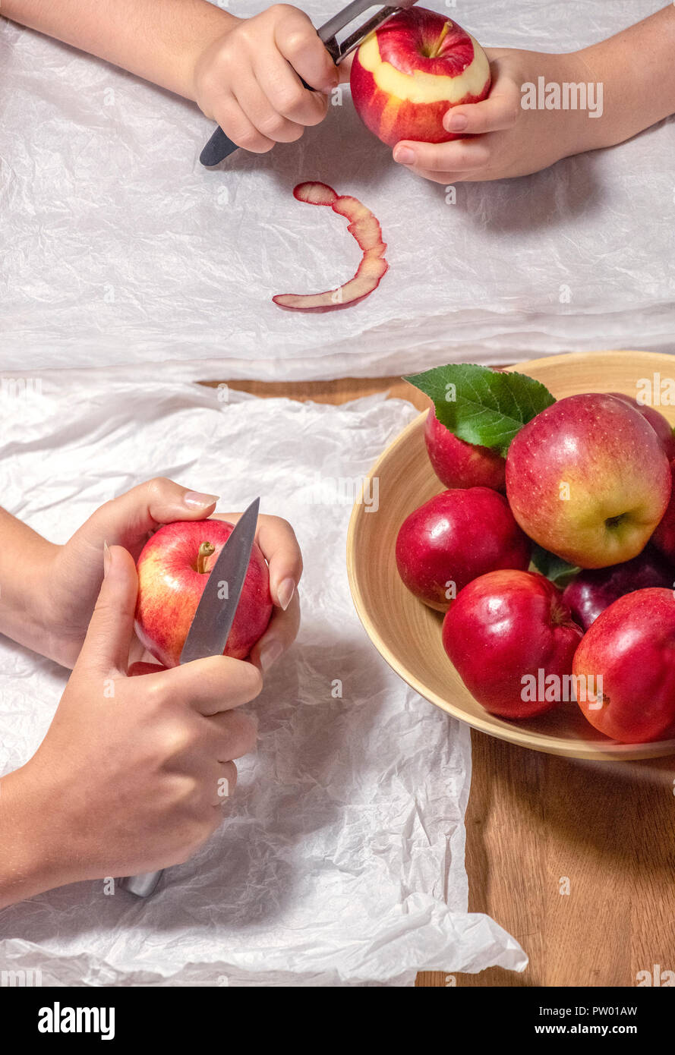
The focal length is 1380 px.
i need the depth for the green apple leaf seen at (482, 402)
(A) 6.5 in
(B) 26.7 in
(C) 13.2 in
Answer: (B)
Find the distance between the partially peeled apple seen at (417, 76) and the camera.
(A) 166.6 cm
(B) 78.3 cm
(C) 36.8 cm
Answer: (B)
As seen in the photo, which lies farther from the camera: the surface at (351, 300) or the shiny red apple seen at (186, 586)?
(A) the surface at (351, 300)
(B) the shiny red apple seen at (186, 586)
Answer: (A)
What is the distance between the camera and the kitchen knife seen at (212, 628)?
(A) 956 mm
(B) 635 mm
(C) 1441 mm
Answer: (B)
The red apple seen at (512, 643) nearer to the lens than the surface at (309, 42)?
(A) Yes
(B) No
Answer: (A)
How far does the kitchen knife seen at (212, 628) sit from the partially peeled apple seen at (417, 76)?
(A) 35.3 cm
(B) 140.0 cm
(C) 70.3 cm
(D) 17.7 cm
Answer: (A)
